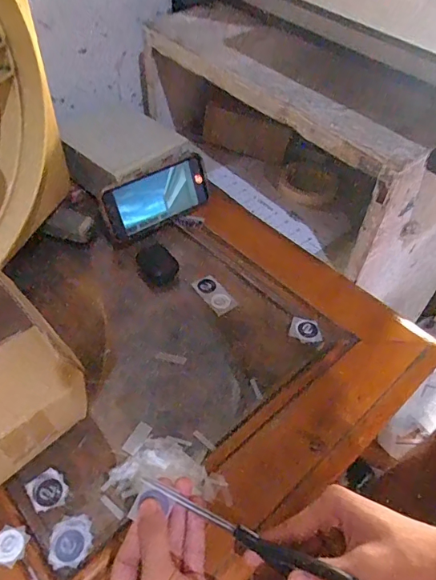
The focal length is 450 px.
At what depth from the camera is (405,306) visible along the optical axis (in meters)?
1.095

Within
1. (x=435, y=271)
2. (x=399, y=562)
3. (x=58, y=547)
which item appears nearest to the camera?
(x=399, y=562)

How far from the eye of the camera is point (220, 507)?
41.7cm

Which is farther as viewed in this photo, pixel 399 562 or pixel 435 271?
pixel 435 271

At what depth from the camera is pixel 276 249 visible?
0.659 metres

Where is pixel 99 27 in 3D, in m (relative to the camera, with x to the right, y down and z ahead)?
(-0.196, -0.435, 0.741)

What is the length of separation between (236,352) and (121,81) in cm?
56.7

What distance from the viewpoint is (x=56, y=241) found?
0.635 m

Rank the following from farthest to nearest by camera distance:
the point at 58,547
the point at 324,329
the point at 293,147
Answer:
the point at 293,147 > the point at 324,329 > the point at 58,547

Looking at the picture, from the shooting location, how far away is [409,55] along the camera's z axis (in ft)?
1.444

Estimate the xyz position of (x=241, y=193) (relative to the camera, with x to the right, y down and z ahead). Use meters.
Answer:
(0.041, -0.167, 0.772)

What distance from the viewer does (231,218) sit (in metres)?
0.701

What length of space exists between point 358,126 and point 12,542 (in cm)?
55.6

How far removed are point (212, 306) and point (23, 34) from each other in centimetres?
37.4

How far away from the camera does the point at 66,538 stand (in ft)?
1.294

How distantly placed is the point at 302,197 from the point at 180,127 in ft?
0.907

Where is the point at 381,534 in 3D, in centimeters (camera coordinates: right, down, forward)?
(12.5, 18.6, 33.9)

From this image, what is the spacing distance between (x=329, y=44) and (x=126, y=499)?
538 millimetres

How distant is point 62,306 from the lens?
0.606 metres

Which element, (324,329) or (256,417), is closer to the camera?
(256,417)

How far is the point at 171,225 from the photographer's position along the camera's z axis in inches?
26.94

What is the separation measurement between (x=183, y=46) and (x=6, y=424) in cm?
58.3

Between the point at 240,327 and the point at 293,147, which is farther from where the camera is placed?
the point at 293,147
